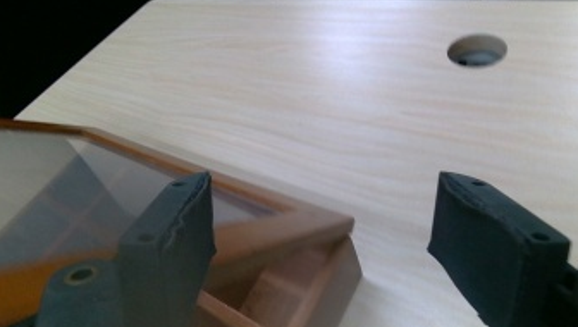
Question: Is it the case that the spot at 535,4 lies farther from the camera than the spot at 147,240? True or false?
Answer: true

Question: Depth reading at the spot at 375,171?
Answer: 29.0 centimetres

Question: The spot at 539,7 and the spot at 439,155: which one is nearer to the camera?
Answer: the spot at 439,155

